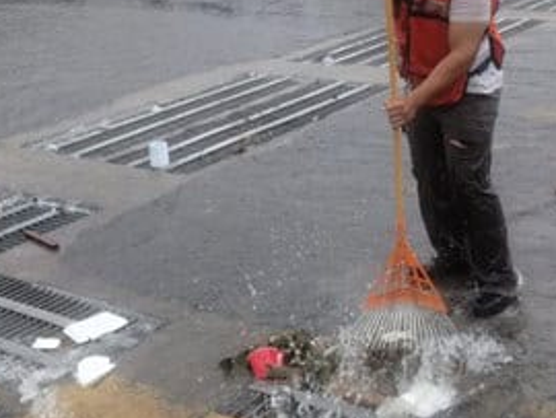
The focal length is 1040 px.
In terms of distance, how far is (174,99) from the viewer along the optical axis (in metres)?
8.04

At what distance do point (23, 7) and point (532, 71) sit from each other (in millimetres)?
7962

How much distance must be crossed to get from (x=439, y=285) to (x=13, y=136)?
387 cm

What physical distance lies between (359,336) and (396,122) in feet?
2.70

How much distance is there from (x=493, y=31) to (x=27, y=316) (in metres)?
2.28

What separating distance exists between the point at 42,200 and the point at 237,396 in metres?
2.62

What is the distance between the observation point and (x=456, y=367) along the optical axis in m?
3.82

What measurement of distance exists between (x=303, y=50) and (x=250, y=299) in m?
5.33

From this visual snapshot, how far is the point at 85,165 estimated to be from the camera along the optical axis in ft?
21.5

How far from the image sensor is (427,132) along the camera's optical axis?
427cm

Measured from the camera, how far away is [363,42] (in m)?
9.71

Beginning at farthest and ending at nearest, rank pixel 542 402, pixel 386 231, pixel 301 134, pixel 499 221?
pixel 301 134 > pixel 386 231 > pixel 499 221 > pixel 542 402

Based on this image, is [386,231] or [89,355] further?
[386,231]

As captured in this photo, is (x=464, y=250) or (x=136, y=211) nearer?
(x=464, y=250)

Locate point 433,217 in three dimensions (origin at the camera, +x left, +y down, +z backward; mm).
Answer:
(-674, 35, -4512)

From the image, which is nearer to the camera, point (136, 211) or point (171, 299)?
point (171, 299)

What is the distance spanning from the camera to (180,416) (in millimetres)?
3645

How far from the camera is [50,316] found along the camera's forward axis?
4.48 meters

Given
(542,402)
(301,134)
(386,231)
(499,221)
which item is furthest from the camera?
(301,134)

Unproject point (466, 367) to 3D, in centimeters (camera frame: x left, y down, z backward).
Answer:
(-69, 57, -382)

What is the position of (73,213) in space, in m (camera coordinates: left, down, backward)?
(1.12, 0.02, -5.75)

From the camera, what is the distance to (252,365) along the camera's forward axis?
3.92 metres

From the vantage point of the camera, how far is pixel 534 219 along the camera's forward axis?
17.1ft
